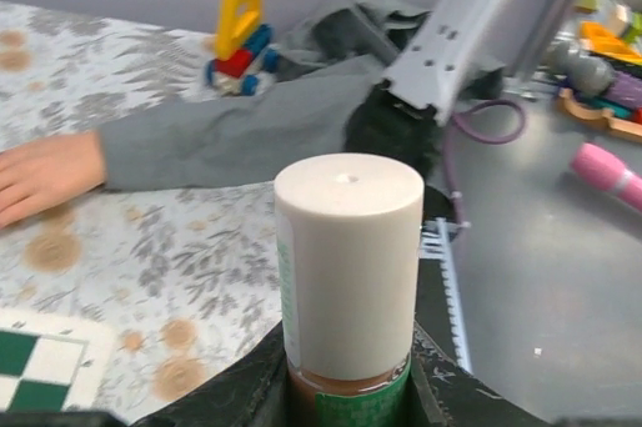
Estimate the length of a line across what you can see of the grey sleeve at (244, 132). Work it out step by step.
Real span ≈ 9.2 cm
Opposite edges: (236, 97), (256, 181)
Span in pixels = √((256 − 236)² + (181 − 97)²) = 86 px
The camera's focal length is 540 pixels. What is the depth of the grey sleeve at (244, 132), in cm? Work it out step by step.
Distance from the camera = focal length × real span ÷ span in pixels = 540 × 9.2 ÷ 86 = 57.8 cm
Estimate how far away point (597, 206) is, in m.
0.677
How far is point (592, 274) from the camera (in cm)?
60.8
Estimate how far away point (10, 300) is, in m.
0.447
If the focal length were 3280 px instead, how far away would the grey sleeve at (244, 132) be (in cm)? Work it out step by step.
Distance from the camera = focal length × real span ÷ span in pixels = 3280 × 9.2 ÷ 86 = 350.9 cm
